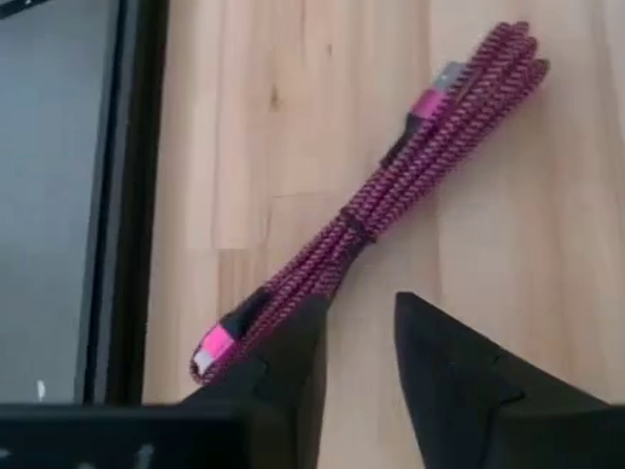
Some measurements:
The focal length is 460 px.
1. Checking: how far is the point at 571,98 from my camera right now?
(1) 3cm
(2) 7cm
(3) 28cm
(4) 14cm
4
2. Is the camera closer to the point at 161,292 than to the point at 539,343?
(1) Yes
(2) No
2
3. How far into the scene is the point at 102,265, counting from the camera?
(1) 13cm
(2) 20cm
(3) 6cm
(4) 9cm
2
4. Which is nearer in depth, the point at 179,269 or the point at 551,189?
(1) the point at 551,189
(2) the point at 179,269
1
